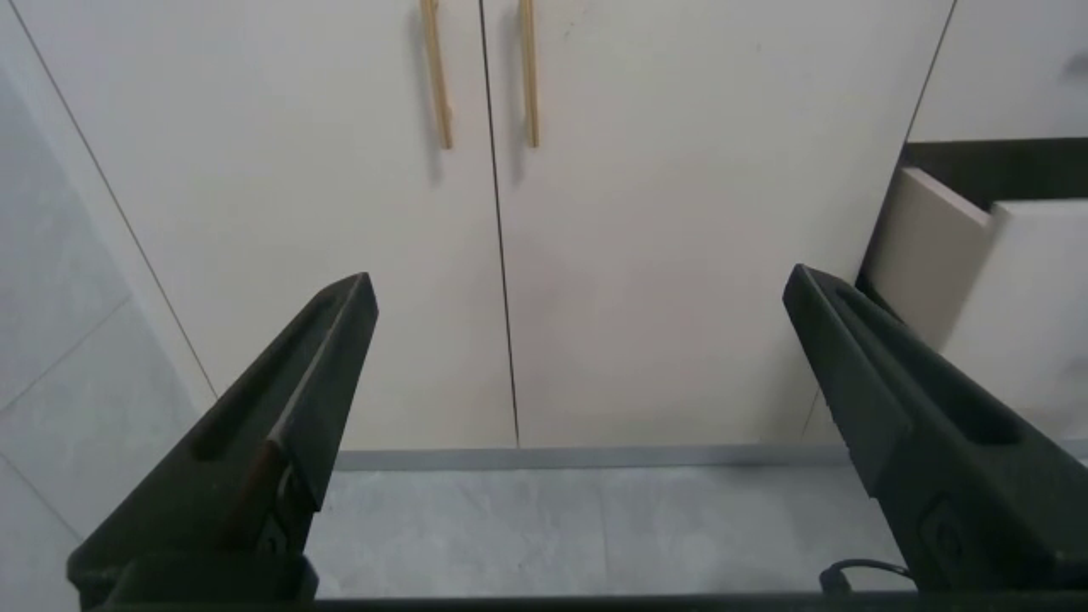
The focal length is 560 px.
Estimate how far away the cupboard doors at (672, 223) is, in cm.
55.5
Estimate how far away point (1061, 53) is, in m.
0.461
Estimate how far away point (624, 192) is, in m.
0.532
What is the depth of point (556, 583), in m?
0.708
